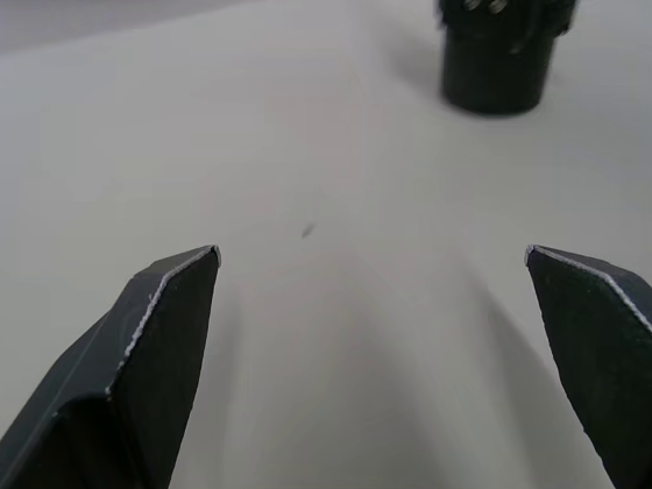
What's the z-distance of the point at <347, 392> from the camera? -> Roughly 4.4 in from the viewpoint.
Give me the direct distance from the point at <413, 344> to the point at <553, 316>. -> roughly 1.5 in
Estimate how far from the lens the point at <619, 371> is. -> The depth is 2.7 in.
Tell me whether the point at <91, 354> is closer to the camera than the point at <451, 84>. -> Yes
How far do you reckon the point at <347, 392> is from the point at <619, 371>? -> That's roughly 2.4 in.
